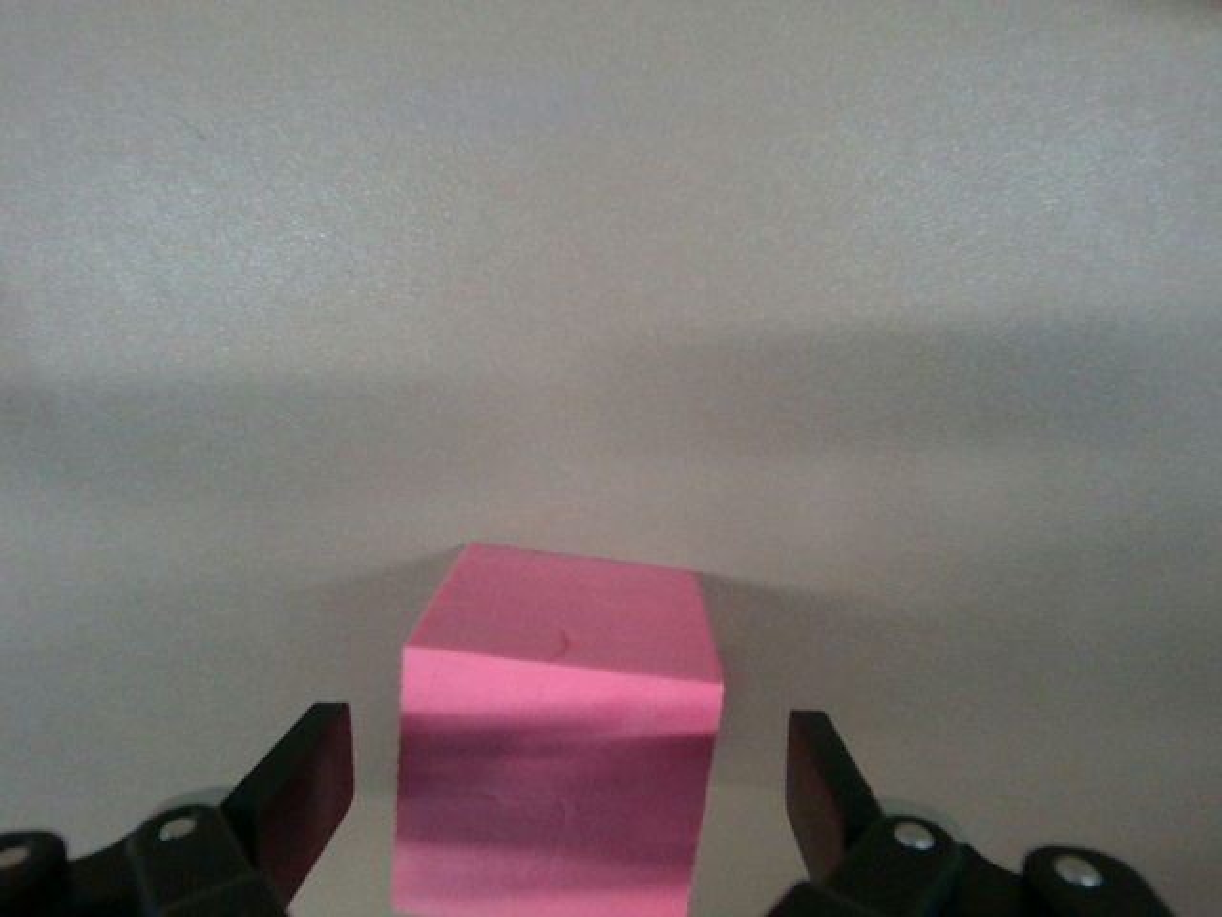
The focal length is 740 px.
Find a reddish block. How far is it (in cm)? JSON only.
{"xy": [562, 698], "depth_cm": 13.4}
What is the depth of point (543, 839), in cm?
13.9
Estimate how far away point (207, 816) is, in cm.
10.6
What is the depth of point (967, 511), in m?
0.187
